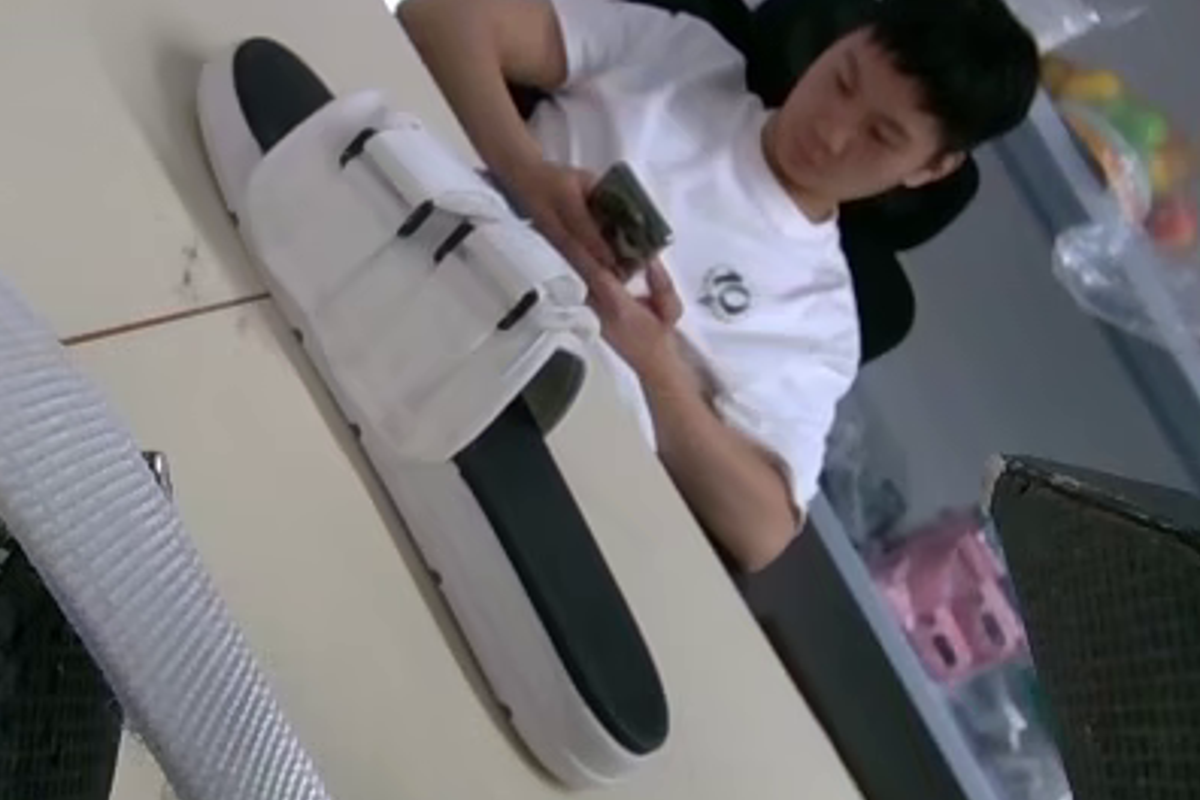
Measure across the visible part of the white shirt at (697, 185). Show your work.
Actual size ≈ 48.4 cm
Opposite edges: (572, 0), (838, 394)
Size in the image = sqrt((838 - 572)^2 + (394 - 0)^2) = 475 px
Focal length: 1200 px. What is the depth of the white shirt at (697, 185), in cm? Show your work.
Distance = focal length * actual size / size in the image = 1200 * 48.4 / 475 = 122.3 cm
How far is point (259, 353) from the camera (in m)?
0.333
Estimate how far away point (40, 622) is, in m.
0.072
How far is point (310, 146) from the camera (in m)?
0.346
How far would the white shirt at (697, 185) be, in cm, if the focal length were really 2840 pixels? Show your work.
Distance = focal length * actual size / size in the image = 2840 * 48.4 / 475 = 289.4 cm
